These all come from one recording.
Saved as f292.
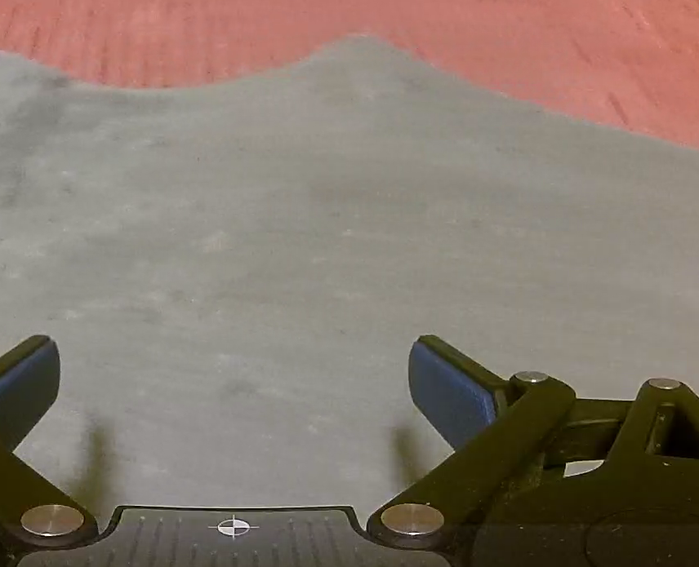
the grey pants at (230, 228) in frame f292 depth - 233 millimeters
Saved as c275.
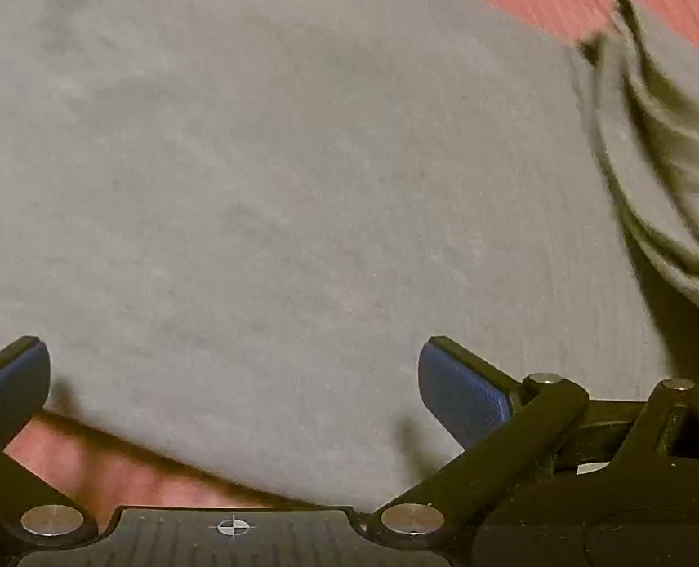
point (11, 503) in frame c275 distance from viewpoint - 61 millimeters
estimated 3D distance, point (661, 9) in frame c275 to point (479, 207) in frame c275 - 286 millimeters
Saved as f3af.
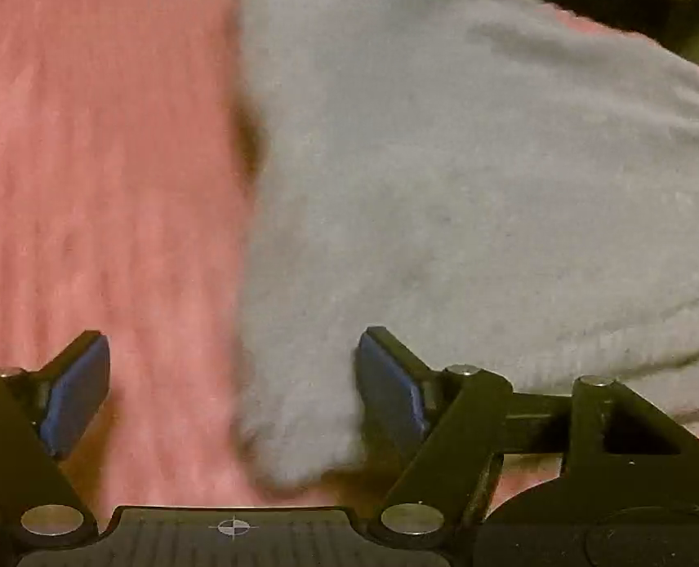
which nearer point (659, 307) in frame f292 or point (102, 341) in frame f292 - point (102, 341) in frame f292
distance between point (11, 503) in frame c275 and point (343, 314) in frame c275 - 158 millimeters
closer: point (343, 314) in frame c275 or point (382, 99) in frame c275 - point (343, 314) in frame c275
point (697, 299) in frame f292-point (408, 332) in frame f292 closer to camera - point (408, 332) in frame f292
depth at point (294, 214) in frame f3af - 191 millimeters
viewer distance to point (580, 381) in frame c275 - 216 millimeters
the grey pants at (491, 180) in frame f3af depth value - 232 millimeters
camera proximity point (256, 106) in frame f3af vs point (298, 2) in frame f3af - point (256, 106) in frame f3af
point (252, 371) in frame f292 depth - 207 millimeters
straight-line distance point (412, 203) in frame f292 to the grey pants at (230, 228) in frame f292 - 77 millimeters
